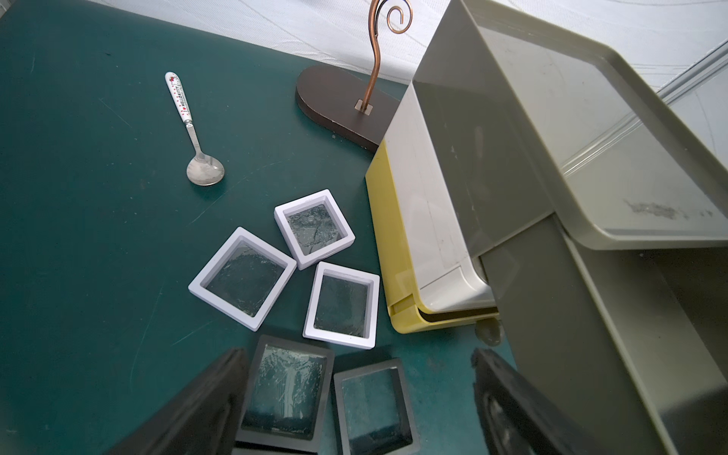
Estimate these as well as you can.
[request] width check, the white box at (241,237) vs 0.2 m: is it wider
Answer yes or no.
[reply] no
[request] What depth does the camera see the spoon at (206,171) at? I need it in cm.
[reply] 27.8
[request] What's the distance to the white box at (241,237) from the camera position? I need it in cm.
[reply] 25.8
